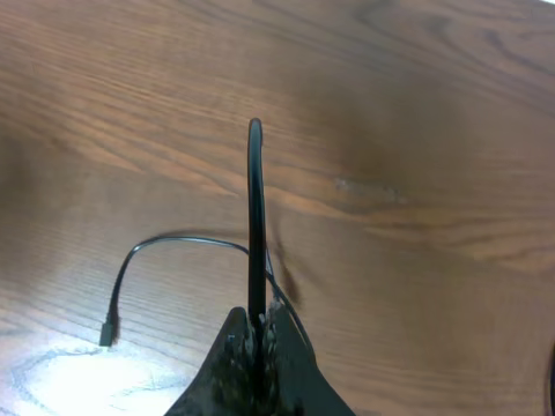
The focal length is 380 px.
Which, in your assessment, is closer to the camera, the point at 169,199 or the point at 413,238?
the point at 169,199

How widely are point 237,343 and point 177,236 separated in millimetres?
327

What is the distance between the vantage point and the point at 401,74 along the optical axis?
457 mm

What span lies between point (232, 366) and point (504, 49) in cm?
56.0

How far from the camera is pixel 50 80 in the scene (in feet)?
1.265

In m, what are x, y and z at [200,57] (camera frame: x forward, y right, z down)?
(0.418, -0.088, -0.171)

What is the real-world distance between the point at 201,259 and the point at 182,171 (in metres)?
0.096

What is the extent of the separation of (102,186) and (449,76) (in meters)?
0.422

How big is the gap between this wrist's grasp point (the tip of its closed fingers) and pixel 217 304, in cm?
29.8

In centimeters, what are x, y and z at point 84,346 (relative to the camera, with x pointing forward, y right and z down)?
(35.3, -18.9, 13.6)

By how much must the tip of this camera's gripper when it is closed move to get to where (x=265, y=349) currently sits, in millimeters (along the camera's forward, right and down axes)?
(-24, 5, -8)

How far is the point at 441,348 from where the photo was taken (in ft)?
1.354

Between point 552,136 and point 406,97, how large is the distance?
0.188m

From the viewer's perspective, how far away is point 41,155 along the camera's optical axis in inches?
14.65

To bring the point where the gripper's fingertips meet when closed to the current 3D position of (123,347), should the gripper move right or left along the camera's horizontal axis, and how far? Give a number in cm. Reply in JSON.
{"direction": "left", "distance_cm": 14.5}

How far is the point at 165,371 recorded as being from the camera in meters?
0.363

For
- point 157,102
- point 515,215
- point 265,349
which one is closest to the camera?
point 265,349

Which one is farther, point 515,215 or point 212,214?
point 515,215

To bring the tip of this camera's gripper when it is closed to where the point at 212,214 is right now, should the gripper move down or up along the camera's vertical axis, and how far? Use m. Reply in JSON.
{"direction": "up", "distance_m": 0.028}

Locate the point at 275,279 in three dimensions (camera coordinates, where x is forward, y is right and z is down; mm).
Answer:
(394, -3, 74)

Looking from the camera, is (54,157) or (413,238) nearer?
(54,157)

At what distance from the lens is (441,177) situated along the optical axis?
444mm

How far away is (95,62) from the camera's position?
15.62 inches

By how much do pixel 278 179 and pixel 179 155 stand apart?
10.9 centimetres

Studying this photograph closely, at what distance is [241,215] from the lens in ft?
1.307

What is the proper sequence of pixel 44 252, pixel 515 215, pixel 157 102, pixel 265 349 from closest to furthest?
pixel 265 349, pixel 44 252, pixel 157 102, pixel 515 215

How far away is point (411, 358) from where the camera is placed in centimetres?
40.6
